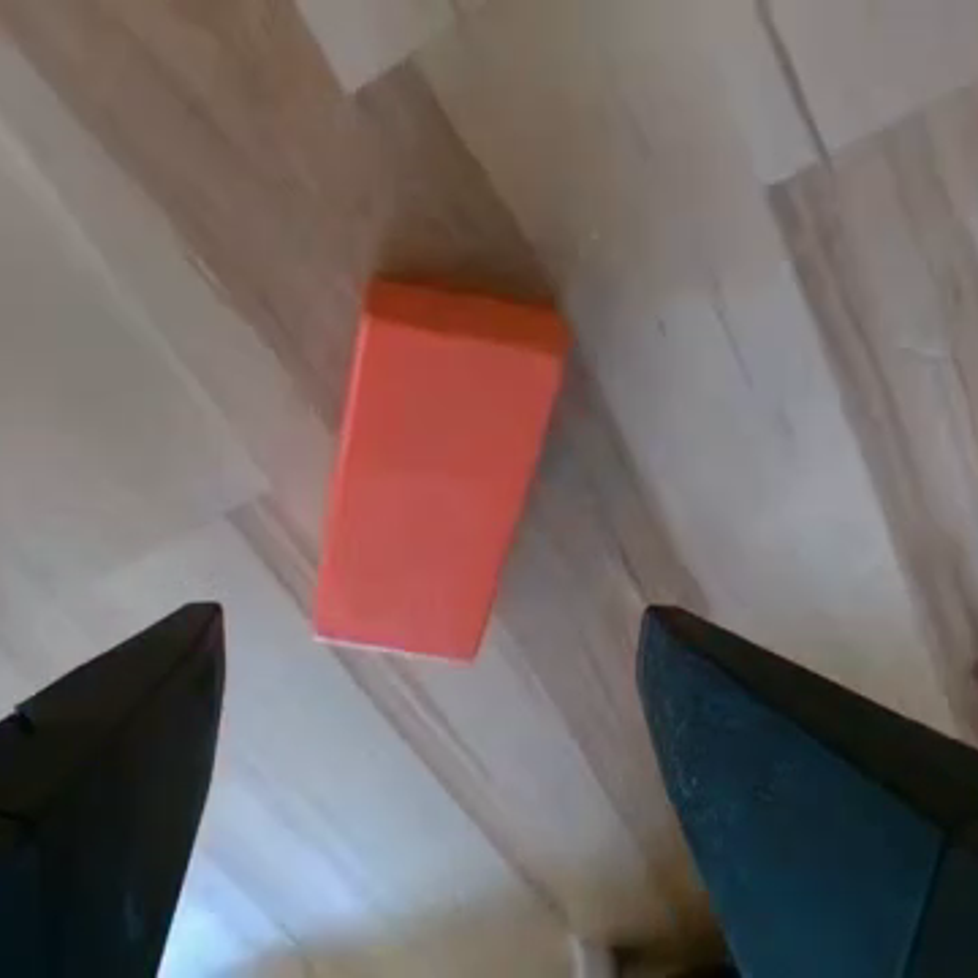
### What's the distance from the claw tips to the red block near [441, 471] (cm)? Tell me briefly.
Measured at the fingertips, my distance to the red block near [441, 471] is 3.4 centimetres.

